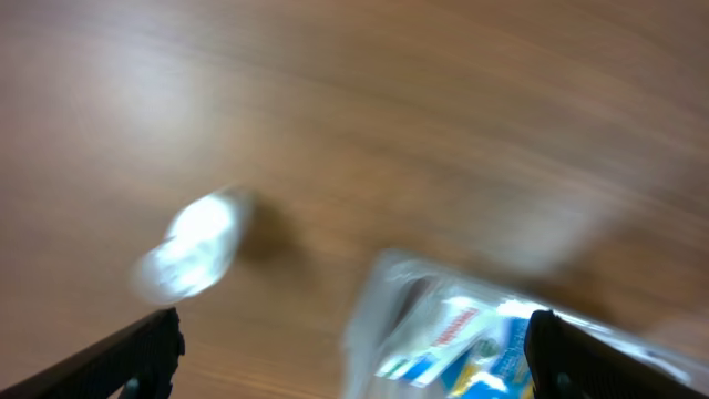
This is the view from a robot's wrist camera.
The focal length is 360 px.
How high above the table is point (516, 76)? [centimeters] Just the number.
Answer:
0.0
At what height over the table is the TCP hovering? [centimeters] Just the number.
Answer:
23.3
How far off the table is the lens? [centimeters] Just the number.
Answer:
32.3
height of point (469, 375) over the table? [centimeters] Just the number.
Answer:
3.3
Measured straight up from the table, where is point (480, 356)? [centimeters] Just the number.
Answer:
3.4
